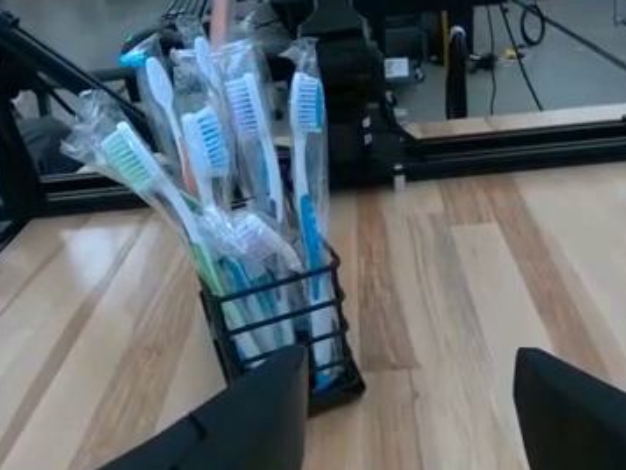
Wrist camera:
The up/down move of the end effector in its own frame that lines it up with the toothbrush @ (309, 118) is 1.0in up.
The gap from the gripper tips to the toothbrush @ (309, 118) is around 8.8in.
